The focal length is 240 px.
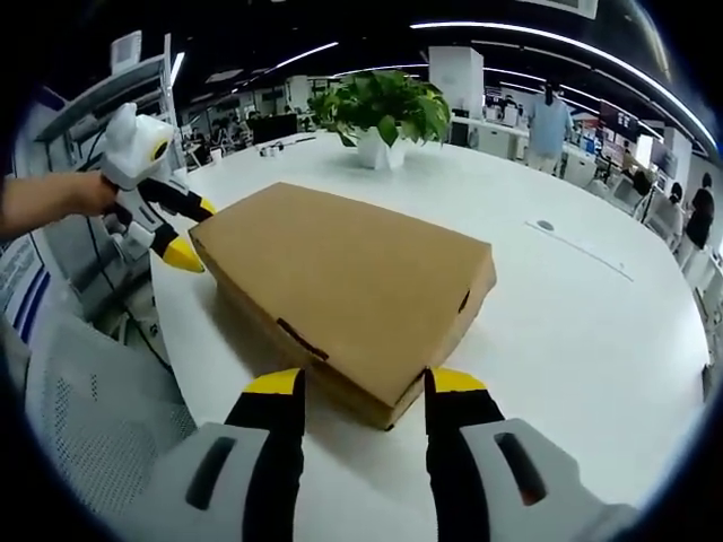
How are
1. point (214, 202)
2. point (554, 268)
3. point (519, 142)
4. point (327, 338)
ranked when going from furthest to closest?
point (519, 142) → point (214, 202) → point (554, 268) → point (327, 338)

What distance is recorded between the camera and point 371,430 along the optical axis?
15.6 cm

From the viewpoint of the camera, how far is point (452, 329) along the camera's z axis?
0.12 m

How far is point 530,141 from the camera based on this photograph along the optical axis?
5.958ft

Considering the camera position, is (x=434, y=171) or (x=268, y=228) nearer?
(x=268, y=228)

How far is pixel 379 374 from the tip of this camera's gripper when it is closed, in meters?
0.03

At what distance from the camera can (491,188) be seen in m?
0.53

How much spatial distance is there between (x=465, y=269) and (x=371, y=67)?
22.659 ft

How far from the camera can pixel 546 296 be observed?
243 mm

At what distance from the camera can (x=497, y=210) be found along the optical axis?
427mm

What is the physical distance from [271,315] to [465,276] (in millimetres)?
125

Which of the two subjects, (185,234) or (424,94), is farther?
(424,94)

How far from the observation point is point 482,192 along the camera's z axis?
1.634 ft

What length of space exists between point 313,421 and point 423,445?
3.53 inches

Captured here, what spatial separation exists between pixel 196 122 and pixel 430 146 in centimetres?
647.7

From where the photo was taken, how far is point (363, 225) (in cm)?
20.0

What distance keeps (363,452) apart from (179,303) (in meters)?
0.31

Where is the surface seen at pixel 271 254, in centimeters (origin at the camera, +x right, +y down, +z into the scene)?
(-7.2, -1.0, 17.9)

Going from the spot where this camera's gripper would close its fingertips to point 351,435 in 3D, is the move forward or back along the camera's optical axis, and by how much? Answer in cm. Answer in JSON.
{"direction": "forward", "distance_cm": 2.5}

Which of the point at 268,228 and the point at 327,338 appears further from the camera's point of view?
the point at 268,228

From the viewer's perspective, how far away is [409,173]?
60.1 cm

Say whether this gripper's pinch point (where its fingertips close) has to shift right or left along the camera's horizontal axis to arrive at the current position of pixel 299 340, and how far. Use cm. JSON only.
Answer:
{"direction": "left", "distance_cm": 4.5}

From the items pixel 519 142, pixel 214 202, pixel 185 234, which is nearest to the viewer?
pixel 185 234

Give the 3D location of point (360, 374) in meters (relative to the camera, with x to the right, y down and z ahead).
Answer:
(-0.001, 0.050, 0.104)

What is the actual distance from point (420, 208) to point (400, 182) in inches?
5.93

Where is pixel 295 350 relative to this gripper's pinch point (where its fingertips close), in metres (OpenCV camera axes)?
(-0.051, -0.005, 0.005)

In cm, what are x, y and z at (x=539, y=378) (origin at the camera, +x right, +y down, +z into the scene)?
(17.2, 10.9, 16.6)
